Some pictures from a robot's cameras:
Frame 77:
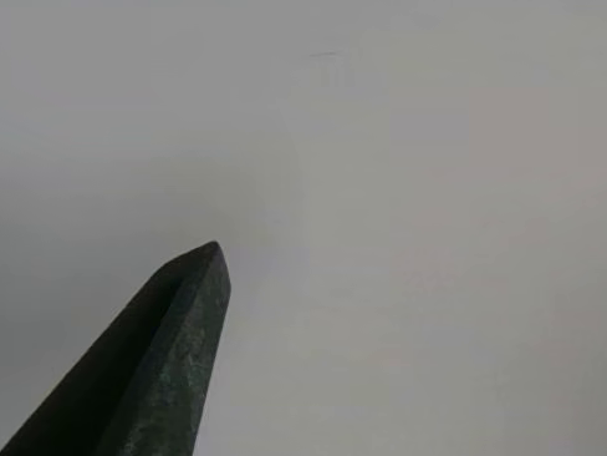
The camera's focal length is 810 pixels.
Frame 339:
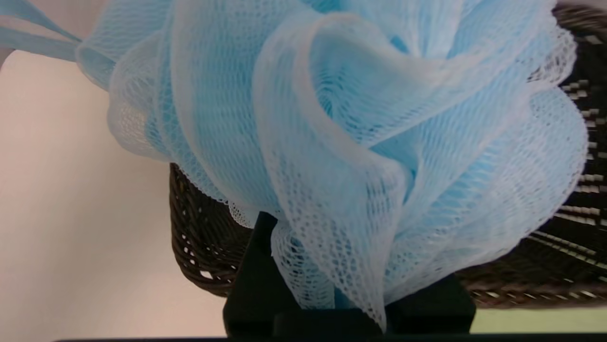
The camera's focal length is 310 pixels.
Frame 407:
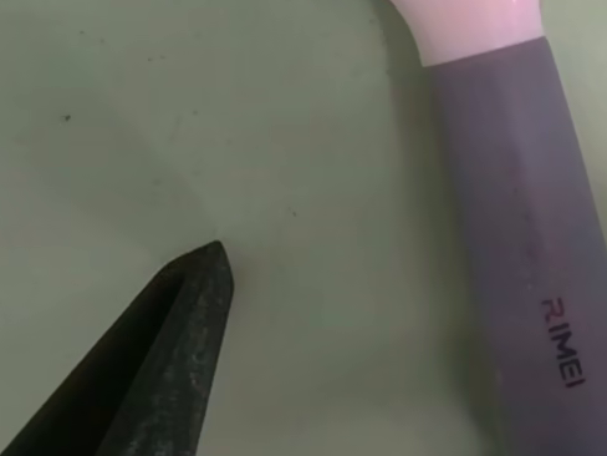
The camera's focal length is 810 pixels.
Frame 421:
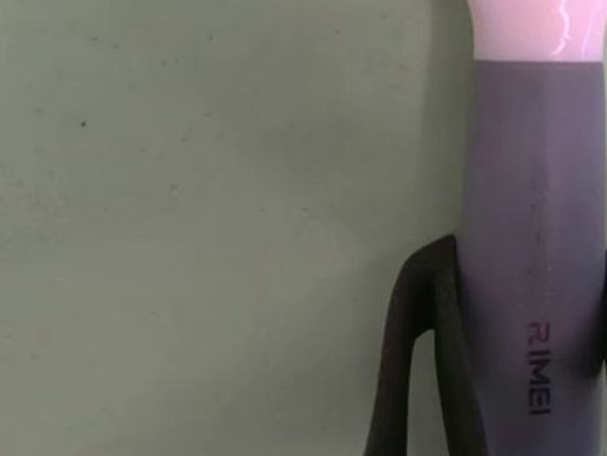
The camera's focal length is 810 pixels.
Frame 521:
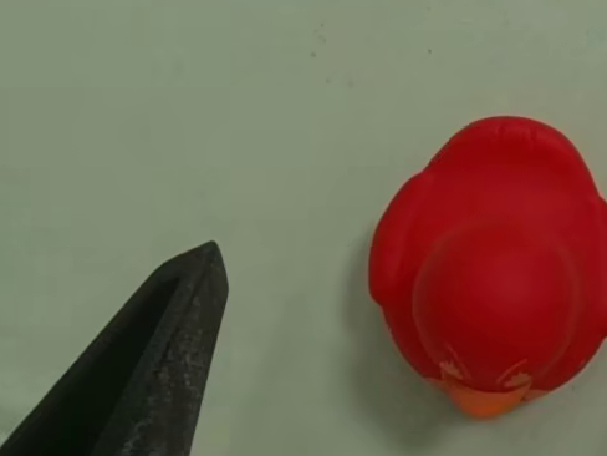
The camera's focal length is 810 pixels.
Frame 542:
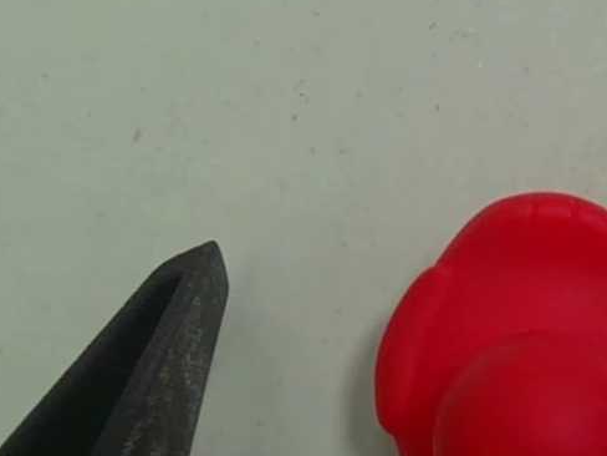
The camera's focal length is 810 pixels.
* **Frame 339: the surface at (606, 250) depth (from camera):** 8.0 in
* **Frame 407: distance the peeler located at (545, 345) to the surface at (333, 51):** 2.1 in
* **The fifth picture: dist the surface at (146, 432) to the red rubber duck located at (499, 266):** 2.2 in
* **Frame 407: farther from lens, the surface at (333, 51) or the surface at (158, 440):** The surface at (333, 51)
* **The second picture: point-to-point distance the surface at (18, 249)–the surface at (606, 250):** 18.6 in
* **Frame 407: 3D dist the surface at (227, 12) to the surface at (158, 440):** 2.4 in
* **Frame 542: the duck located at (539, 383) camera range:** 3.4 in
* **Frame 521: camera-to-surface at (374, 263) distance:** 5.7 in
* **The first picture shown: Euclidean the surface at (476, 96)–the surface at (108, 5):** 5.4 in
